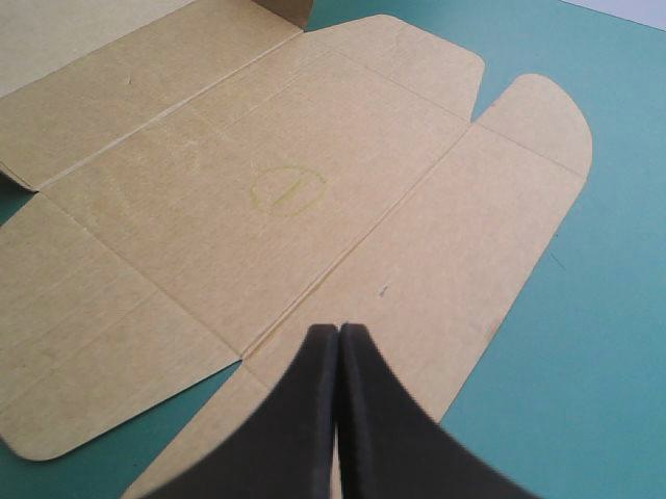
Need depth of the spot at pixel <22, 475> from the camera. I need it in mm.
233 mm from the camera.
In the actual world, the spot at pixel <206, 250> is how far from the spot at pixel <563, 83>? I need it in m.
It's about 0.362 m.
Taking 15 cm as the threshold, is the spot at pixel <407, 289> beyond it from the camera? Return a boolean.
True
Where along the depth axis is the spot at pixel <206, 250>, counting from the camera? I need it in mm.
321 mm, roughly.
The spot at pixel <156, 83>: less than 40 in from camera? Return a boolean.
True
